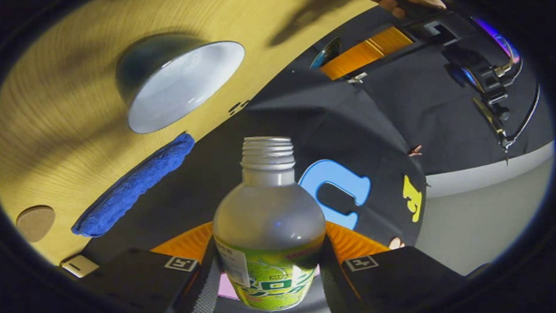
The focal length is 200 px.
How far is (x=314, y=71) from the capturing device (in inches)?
23.47

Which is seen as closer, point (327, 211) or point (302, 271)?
point (302, 271)

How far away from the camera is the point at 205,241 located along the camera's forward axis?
0.102 metres

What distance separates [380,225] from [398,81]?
63.5 centimetres

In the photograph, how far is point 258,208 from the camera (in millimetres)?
91

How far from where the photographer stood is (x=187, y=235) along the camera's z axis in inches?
4.15

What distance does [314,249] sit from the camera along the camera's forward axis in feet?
0.308

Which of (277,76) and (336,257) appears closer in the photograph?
(336,257)

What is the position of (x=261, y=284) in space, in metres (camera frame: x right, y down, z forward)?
(-0.009, 0.091, 0.093)

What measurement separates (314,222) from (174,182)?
48.5 cm

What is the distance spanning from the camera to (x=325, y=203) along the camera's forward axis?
585mm

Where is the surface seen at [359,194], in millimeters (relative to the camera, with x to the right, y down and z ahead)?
(296, 156, 634)

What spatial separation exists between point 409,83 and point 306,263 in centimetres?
79.7

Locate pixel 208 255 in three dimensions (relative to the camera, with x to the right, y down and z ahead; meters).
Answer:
(-0.039, 0.064, 0.089)

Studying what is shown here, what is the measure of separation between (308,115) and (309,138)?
0.090 meters

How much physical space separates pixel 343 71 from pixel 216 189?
0.445m

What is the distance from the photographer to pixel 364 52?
0.527 feet

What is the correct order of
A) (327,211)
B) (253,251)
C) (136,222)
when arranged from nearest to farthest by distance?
(253,251) → (136,222) → (327,211)

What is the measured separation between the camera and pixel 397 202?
27.01 inches

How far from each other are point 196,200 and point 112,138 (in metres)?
0.363

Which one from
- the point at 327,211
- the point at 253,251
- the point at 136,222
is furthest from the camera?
the point at 327,211

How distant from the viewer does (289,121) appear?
2.028 ft
